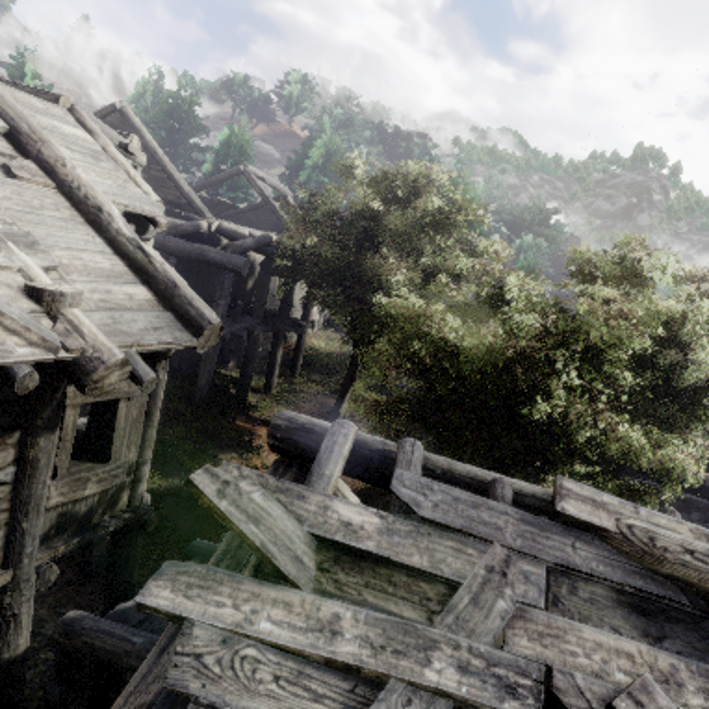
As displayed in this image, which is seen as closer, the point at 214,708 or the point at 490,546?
the point at 214,708

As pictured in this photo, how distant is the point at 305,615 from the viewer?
3.74 metres

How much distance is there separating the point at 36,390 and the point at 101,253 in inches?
99.6

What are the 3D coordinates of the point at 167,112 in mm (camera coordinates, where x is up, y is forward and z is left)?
(18363, 47250, 13938)

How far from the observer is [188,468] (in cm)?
1694

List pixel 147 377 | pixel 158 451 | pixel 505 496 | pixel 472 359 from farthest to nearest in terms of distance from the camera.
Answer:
pixel 158 451, pixel 472 359, pixel 147 377, pixel 505 496

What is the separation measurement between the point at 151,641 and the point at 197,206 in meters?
17.8

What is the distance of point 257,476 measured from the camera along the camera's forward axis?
4529 millimetres

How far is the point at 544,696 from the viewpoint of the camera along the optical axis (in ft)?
11.7

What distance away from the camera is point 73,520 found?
26.9 feet

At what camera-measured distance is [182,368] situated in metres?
22.2

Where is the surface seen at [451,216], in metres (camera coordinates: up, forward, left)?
(4.47, 19.18, -3.22)

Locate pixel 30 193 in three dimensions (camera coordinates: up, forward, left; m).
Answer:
(2.15, 8.52, 4.31)

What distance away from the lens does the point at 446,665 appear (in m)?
3.54

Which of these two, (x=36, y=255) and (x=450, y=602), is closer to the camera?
(x=450, y=602)

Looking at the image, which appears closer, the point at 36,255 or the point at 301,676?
the point at 301,676

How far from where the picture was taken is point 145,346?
7562 millimetres

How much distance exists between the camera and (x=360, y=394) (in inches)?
950

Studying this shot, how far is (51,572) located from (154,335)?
319cm

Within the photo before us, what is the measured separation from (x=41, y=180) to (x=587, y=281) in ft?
39.5

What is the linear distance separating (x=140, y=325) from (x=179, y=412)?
11.7 meters

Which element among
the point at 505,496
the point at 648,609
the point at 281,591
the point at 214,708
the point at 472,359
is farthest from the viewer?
the point at 472,359

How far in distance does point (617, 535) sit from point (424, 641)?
1868mm
